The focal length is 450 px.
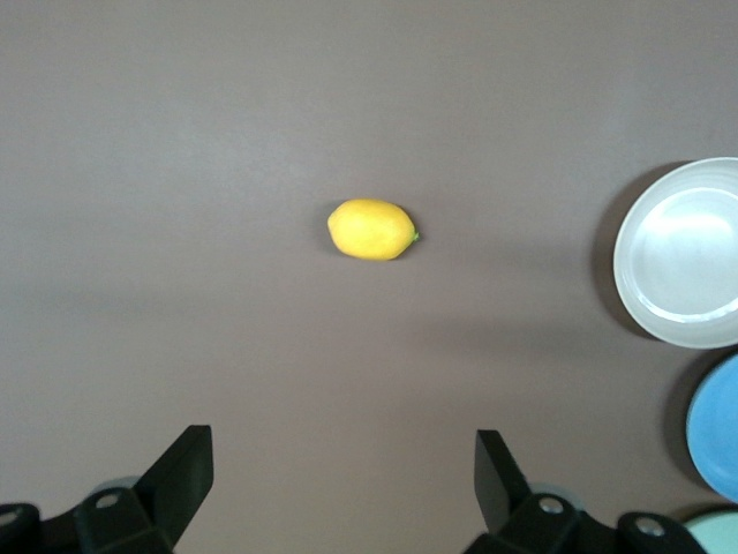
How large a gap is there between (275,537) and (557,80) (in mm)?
629

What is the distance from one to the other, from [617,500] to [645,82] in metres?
0.475

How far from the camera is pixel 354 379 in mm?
524

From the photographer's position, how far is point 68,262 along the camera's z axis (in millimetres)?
518

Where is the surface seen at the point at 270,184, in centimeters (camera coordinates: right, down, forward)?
(-11.2, -10.8, 49.1)

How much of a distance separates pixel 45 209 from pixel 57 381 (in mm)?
209

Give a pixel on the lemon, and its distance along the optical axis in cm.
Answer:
(371,230), 43.9 cm

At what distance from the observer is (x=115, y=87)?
0.481 m

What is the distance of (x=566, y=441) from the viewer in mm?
525

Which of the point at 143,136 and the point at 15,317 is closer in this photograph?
the point at 143,136

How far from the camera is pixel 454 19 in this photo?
45.4cm

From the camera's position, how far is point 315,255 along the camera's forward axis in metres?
0.502

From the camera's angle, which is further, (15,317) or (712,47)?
(15,317)

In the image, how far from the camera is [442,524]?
55.1 cm

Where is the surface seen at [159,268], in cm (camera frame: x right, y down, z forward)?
(-24.6, -1.6, 51.3)

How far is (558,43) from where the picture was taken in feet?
1.485

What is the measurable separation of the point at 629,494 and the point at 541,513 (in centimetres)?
54.6

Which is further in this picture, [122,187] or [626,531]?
[122,187]
